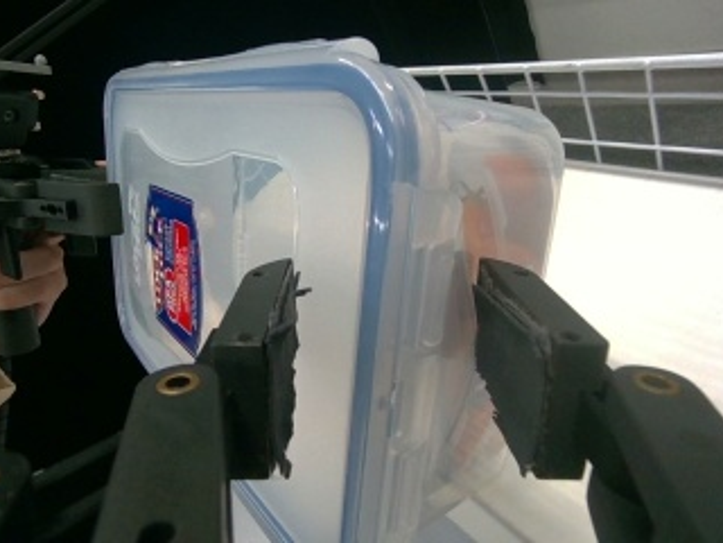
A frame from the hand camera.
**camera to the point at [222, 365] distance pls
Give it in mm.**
approximately 68 millimetres

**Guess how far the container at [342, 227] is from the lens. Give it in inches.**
approximately 3.6 inches

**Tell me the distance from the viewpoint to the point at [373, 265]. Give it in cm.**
approximately 8.1 centimetres

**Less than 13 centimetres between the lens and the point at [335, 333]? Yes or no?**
yes

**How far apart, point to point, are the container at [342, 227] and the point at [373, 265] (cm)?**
approximately 1.4 centimetres

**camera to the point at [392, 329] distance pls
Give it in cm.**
approximately 8.4 centimetres

